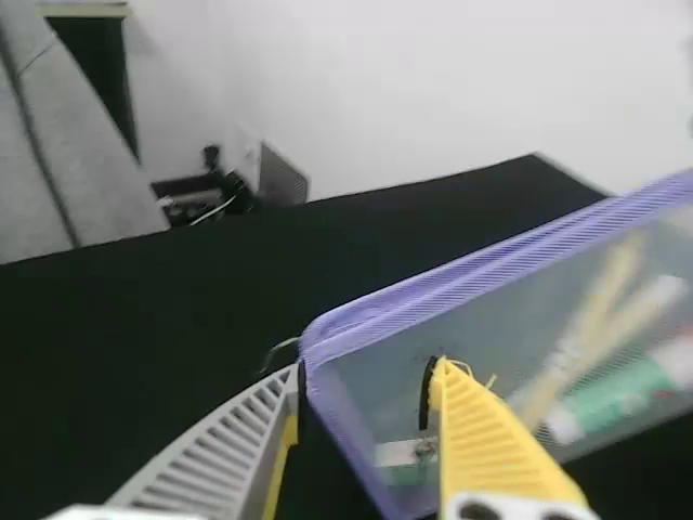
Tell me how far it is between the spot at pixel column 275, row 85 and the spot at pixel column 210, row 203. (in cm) The distance is about 56.7 centimetres.
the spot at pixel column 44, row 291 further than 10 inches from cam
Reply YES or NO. YES
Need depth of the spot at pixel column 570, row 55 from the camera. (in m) Roughly 0.636 metres from the viewpoint.
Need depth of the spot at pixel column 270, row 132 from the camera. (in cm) That's 150.0 centimetres.
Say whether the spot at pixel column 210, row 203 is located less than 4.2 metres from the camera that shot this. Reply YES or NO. YES
